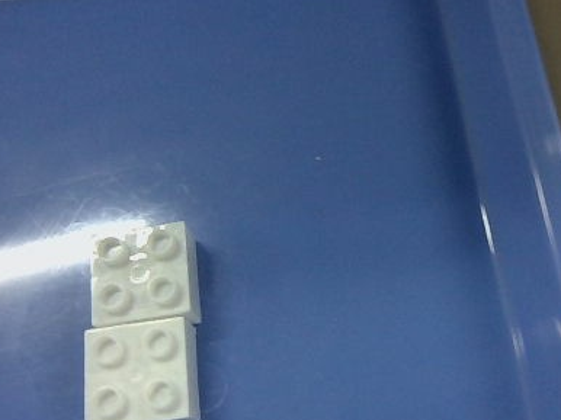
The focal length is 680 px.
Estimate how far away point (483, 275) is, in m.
0.247
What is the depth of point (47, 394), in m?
0.229
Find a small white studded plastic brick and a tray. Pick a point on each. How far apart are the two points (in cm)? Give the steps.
Small white studded plastic brick: at (140, 365), depth ≈ 21.7 cm
Tray: at (288, 66), depth ≈ 27.8 cm
Offset in the image plane ≈ 11.6 cm
Depth offset = 27.8 − 21.7 = 6.1 cm
Distance = √(offset in the image plane² + depth offset²) = √(11.6² + 6.1²) = 13.1 cm
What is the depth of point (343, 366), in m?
0.235
